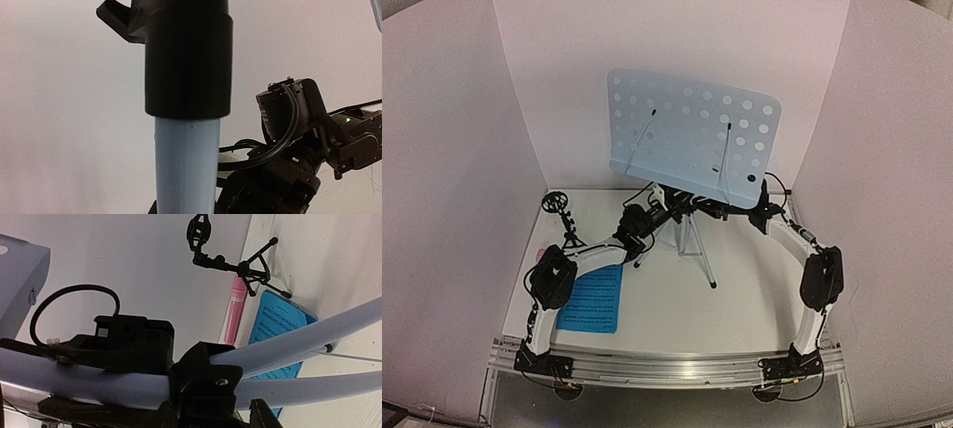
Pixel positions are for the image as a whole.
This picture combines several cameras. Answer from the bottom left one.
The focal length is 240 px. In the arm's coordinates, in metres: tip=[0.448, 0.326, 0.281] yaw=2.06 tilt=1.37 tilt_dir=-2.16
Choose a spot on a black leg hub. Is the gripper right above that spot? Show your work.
Black leg hub: at (206, 393)
Where the gripper would land: (226, 411)
Gap right in the picture ≈ -0.003 m
Gap up in the picture ≈ 0.009 m
Picture right, in the arm's axes = (cos(yaw), sin(yaw)) = (cos(2.06), sin(2.06)) = (-0.470, 0.883)
Picture up, in the arm's axes = (-sin(yaw), cos(yaw)) = (-0.883, -0.470)
Move = gap right · picture right + gap up · picture up = -0.003 · (-0.470, 0.883) + 0.009 · (-0.883, -0.470) = (-0.007, -0.007) m
New position = tip + move = (0.448, 0.326) + (-0.007, -0.007) = (0.441, 0.319) m
Length of the move = √((-0.007)² + (-0.007)²) = 0.010 m
Lined up (within 0.02 m)? 0.010 < 0.02, so yes
